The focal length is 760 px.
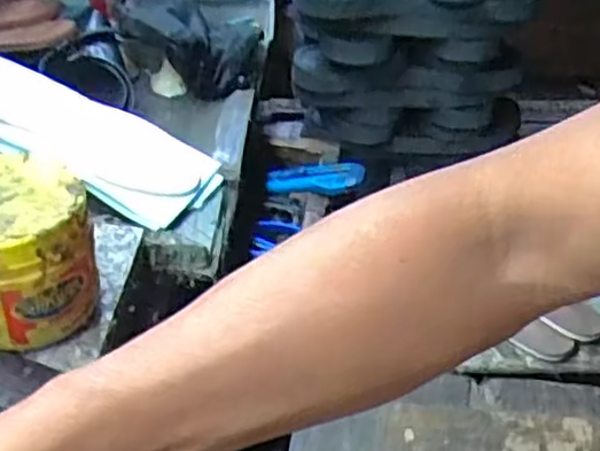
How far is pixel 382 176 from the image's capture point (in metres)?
0.866

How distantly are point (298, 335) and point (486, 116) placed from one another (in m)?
0.559

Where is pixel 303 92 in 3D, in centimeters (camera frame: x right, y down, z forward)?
(0.4, -14.2, 80.7)

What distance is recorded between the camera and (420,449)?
553 mm

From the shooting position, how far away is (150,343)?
1.067ft

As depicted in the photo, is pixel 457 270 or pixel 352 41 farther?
pixel 352 41

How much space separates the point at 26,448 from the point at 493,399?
381mm

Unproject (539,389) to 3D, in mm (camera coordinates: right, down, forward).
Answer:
(188, 129, 585)

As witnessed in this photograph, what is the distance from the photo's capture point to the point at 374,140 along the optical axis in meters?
0.834

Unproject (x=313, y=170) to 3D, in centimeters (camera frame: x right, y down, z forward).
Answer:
(1.5, -5.7, 78.4)

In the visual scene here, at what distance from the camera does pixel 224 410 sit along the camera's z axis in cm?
32.5

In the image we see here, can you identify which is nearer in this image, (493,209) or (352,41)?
(493,209)

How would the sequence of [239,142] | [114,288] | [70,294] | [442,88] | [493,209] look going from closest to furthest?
[493,209] < [70,294] < [114,288] < [239,142] < [442,88]

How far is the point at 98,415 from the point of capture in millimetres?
312

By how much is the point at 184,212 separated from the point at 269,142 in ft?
0.752

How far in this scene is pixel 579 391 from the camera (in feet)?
1.908

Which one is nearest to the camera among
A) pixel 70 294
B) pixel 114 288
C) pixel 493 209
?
pixel 493 209

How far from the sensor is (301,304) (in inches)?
12.59

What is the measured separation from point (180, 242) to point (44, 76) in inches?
8.31

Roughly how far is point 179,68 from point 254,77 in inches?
3.20

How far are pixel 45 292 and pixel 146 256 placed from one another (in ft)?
0.440

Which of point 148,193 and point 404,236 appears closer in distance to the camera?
point 404,236

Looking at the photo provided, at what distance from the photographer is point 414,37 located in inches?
29.78
